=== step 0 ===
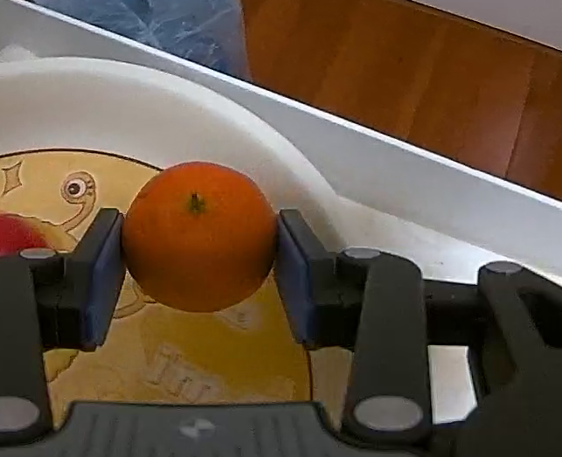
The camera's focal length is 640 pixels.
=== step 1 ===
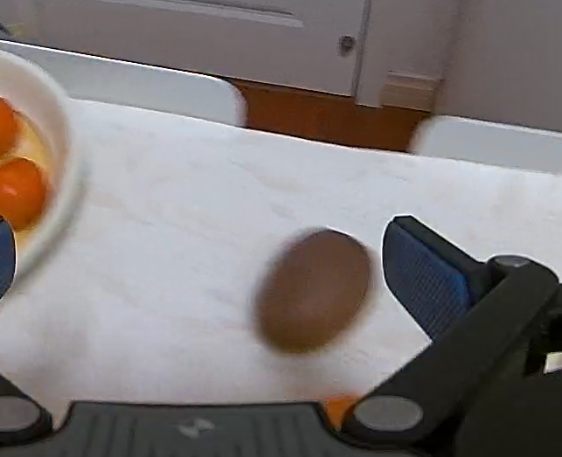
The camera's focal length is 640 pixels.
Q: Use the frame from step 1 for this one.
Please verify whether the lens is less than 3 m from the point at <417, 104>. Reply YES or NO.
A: YES
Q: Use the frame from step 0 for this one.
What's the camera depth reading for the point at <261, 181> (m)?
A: It's roughly 0.184 m from the lens.
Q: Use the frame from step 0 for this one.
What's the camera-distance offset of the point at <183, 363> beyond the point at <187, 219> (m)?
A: Approximately 0.056 m.
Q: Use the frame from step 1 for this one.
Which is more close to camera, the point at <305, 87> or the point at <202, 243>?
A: The point at <202, 243> is nearer.
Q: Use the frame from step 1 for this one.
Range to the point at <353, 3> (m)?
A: Somewhere near 1.286 m.
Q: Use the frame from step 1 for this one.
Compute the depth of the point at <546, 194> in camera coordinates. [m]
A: 0.365 m or so.
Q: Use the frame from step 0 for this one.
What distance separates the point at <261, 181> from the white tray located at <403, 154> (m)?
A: roughly 0.040 m
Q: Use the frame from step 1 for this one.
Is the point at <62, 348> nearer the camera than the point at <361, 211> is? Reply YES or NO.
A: YES
